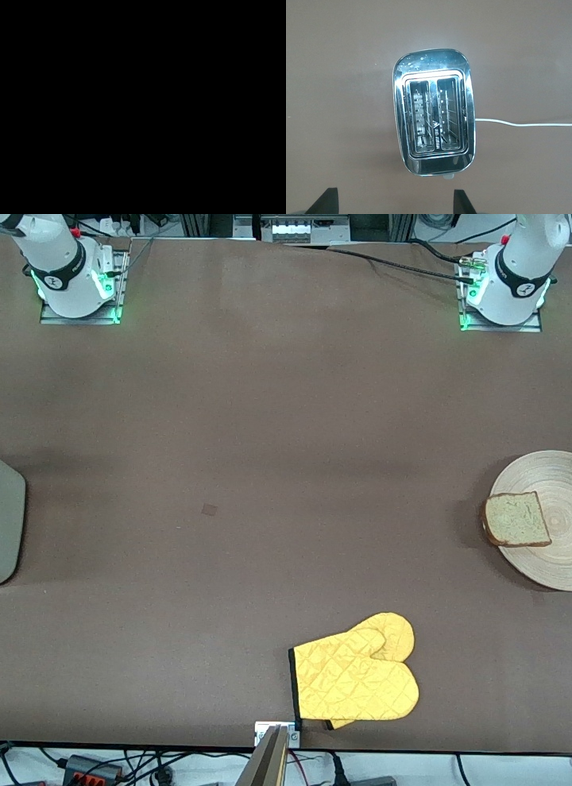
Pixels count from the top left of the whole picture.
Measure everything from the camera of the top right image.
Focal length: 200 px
The off-center distance of the toaster at [432, 114] from the gripper centerline is 5.6 centimeters right.
From the lens, the toaster at [432, 114] is about 39.0 centimeters away.
